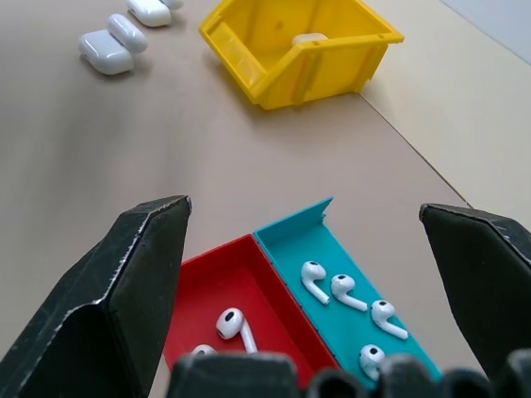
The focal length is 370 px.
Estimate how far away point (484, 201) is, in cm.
35.5
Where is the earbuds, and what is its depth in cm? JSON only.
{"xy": [342, 293], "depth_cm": 25.4}
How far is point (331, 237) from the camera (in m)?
0.287
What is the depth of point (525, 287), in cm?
6.4
